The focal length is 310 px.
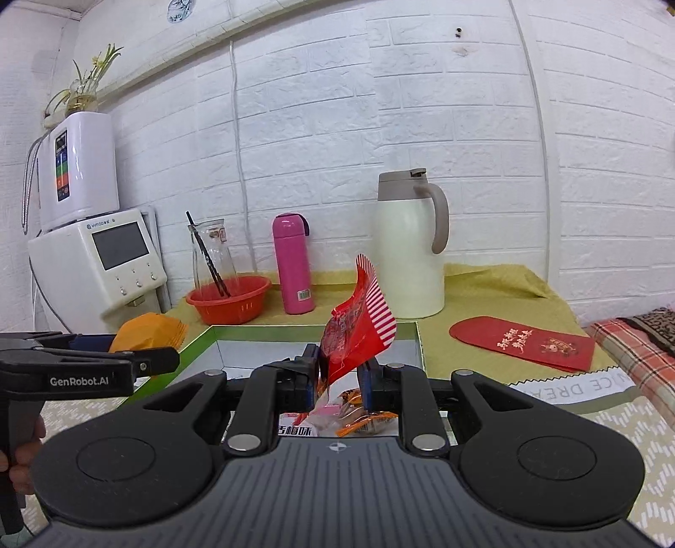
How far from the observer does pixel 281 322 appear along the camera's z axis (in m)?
0.596

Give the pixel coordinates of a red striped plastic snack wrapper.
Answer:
(359, 333)

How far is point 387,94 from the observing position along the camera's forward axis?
22.10 inches

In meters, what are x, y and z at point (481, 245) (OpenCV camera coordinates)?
(0.294, -0.059, 0.604)

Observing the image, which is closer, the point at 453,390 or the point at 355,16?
the point at 453,390

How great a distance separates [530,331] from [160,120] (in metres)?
0.957

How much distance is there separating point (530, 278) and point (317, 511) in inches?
26.16

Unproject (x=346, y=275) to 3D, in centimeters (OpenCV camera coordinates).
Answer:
(1.6, 0.2, 67.3)

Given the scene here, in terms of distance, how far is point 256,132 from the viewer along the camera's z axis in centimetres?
63.8

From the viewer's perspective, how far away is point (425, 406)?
2.77 inches

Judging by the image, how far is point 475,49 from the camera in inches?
19.32

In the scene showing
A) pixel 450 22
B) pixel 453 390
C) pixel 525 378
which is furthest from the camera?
pixel 450 22

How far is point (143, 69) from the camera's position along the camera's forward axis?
1.957ft

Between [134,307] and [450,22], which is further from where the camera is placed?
[134,307]

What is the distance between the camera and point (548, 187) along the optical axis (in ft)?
1.737

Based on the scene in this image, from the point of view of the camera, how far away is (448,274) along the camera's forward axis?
0.612 metres

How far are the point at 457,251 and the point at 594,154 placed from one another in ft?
1.335

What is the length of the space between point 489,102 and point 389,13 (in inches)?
11.49
